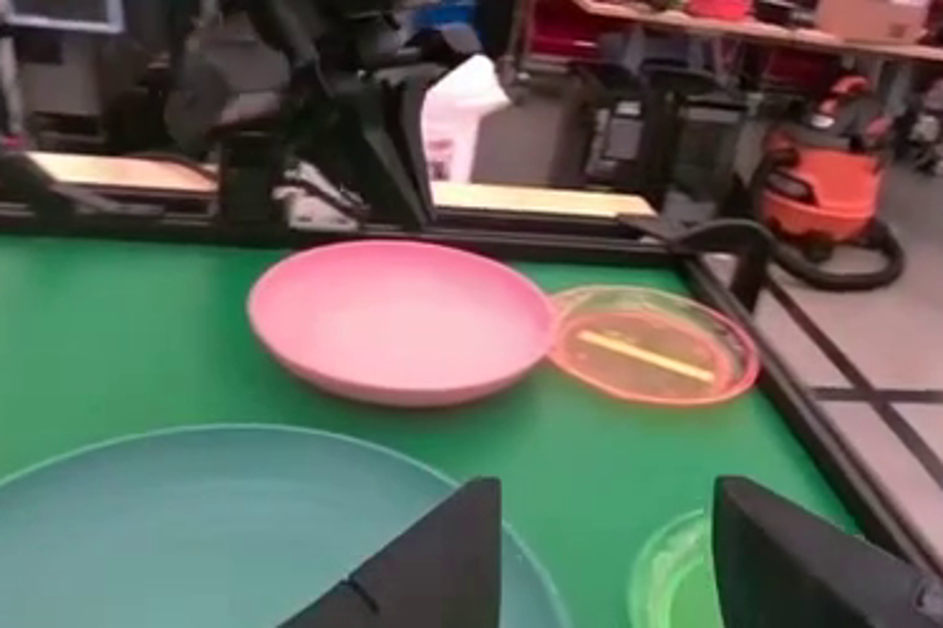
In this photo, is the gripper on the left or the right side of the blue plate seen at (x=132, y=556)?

right

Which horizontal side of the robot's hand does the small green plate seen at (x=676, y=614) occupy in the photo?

right

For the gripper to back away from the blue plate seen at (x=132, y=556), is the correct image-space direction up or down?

up

